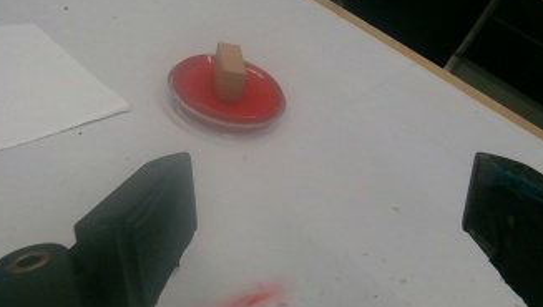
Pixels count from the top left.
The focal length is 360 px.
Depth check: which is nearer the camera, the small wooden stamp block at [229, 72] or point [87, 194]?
Point [87, 194] is in front.

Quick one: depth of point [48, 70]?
That's 233 mm.

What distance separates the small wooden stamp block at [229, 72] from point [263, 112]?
~35 mm

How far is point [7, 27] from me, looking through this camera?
Point [7, 27] sits about 253 mm away.

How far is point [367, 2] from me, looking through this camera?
1873 mm from the camera.

